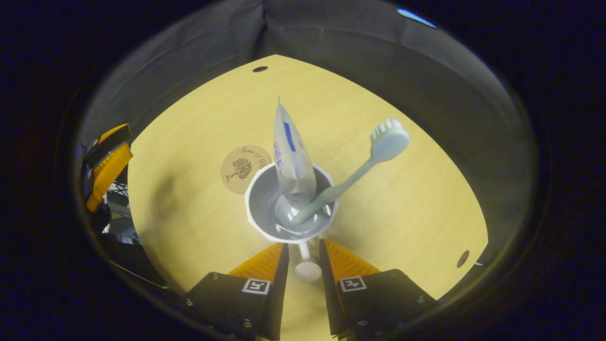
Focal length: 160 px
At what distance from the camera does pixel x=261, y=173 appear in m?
About 0.131 m.
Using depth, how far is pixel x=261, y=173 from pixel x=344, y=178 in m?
About 0.145 m.
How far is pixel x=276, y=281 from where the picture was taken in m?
About 0.071 m.
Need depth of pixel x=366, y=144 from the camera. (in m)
About 0.256 m.
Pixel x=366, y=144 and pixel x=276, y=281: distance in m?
About 0.266 m.
